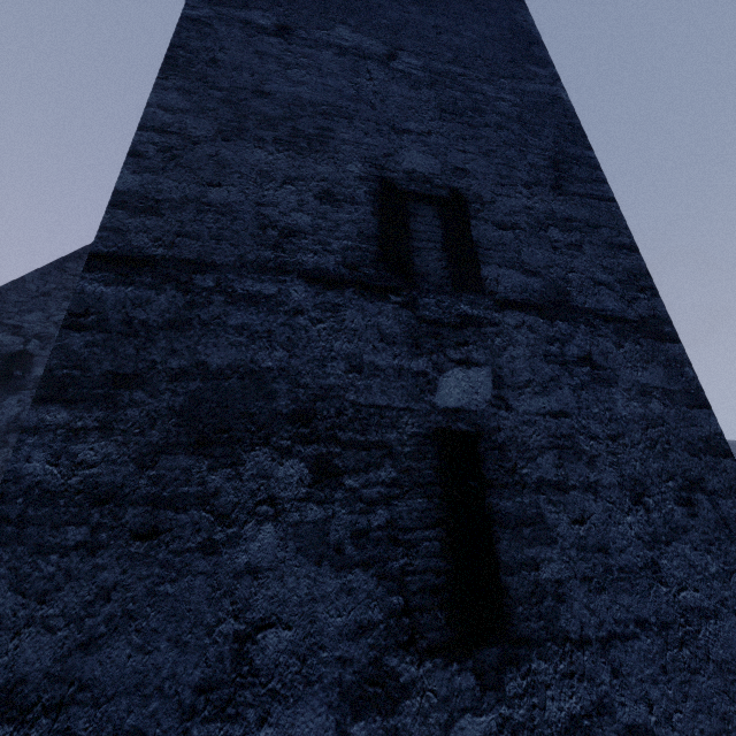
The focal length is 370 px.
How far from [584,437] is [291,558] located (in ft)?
4.98

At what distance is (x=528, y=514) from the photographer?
1637 millimetres

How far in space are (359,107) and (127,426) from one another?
8.52 ft

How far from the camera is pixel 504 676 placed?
1.35 meters

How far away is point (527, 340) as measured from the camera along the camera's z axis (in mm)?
2064

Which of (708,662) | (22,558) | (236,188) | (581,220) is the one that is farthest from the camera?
(581,220)

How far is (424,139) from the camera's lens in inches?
105

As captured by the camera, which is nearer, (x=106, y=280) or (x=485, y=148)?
(x=106, y=280)

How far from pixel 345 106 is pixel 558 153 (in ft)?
5.71

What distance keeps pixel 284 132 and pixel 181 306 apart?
1440 millimetres

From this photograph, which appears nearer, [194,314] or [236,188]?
[194,314]

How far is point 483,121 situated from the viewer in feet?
9.66

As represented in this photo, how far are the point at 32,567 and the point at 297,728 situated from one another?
100 centimetres

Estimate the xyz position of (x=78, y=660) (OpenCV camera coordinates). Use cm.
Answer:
(-89, 90, 113)

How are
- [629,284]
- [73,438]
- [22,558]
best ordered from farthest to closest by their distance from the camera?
[629,284]
[73,438]
[22,558]

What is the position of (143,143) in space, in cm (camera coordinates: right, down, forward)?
(-127, -127, 208)

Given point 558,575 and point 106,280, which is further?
point 106,280

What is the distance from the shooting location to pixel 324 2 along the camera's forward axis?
3.21m

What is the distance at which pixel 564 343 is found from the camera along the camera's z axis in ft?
6.94

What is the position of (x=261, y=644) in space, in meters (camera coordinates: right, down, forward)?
(-0.36, 0.94, 1.24)

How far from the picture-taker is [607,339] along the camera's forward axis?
220 centimetres

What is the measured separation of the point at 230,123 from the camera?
2.30 meters

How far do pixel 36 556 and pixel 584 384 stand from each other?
8.14ft
